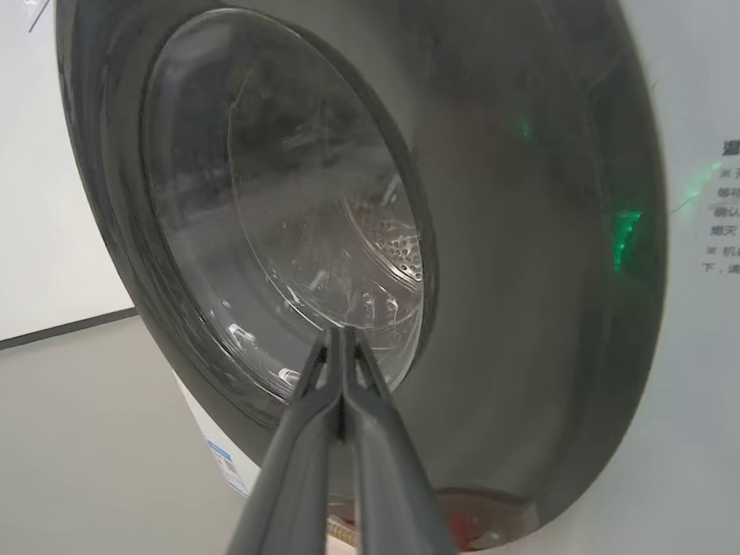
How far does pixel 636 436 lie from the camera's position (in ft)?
0.587

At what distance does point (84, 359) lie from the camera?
1.229 meters

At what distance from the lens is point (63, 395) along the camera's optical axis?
1028mm

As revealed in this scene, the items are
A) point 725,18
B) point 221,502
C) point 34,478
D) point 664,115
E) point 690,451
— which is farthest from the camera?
point 34,478

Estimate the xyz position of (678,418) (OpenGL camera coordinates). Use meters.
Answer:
(0.123, -0.057, -0.162)

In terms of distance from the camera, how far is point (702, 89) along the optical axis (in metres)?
0.117

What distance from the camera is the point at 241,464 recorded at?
1.618 ft

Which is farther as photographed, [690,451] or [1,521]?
[1,521]

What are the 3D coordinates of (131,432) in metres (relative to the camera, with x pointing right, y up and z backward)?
(-0.567, -0.372, -0.839)

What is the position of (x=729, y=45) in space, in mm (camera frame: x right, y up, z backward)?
(99, 64, -108)

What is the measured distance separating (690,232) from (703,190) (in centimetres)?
1.5

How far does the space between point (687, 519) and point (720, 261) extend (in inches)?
4.59

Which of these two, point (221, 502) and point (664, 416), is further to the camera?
point (221, 502)

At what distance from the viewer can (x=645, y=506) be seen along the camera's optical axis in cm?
18.0

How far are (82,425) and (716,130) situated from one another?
3.999 ft

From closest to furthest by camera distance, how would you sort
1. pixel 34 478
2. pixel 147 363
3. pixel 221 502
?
pixel 221 502
pixel 34 478
pixel 147 363

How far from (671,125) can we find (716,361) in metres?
0.085

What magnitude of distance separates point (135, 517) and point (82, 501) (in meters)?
0.151

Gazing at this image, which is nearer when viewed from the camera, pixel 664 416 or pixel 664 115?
pixel 664 115

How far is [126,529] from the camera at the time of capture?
603 millimetres

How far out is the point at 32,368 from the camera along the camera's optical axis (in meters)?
1.189

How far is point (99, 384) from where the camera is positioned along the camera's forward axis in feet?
3.463

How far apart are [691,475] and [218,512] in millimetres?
678
